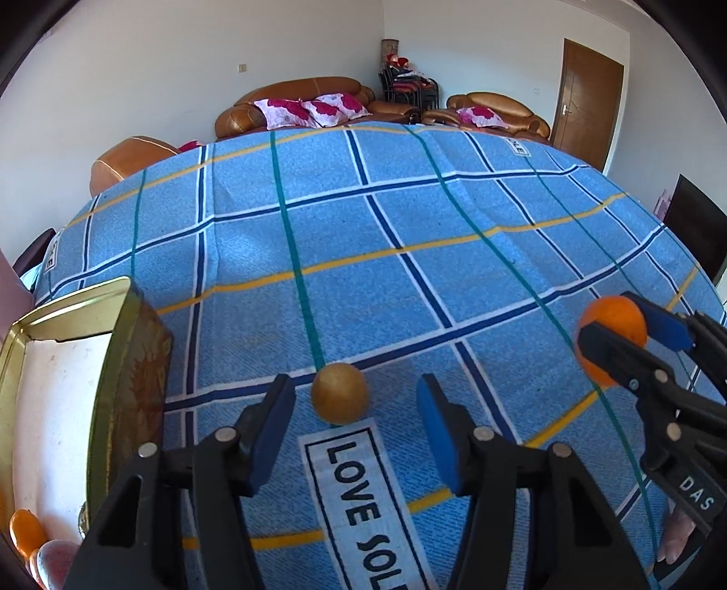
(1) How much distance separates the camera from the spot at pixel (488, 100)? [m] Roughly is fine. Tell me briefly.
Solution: Close to 2.38 metres.
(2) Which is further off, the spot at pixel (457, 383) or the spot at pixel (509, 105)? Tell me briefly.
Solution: I think the spot at pixel (509, 105).
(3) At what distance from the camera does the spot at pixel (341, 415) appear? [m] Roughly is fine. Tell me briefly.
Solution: Roughly 0.11 metres.
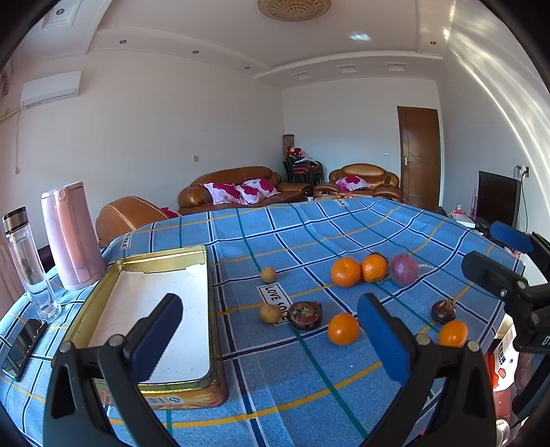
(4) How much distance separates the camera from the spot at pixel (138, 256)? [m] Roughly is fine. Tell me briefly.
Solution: Close to 0.36 metres.
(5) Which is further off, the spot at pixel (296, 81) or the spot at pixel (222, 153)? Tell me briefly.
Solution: I think the spot at pixel (296, 81).
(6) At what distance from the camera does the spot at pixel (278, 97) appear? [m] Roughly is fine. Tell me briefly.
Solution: Roughly 4.15 metres.
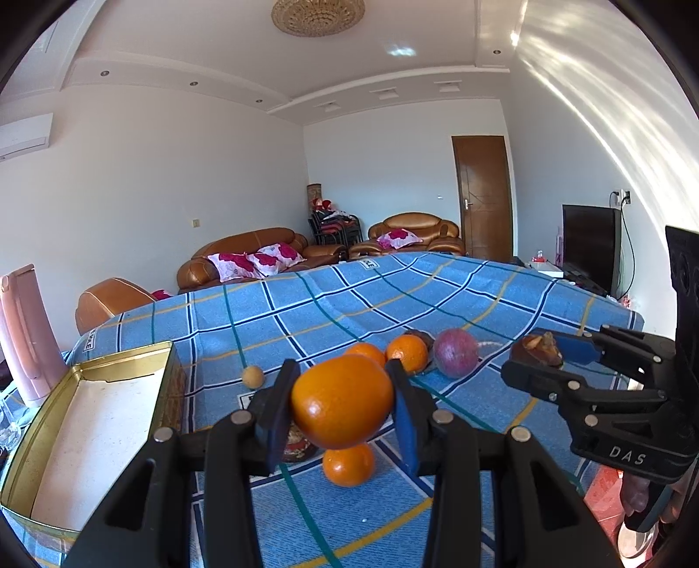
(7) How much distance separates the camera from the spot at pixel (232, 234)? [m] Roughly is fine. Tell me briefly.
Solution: Close to 3.09 metres.
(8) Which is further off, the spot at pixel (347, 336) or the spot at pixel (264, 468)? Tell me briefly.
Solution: I think the spot at pixel (347, 336).
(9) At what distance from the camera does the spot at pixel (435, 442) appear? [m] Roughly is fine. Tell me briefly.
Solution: Roughly 0.07 metres.
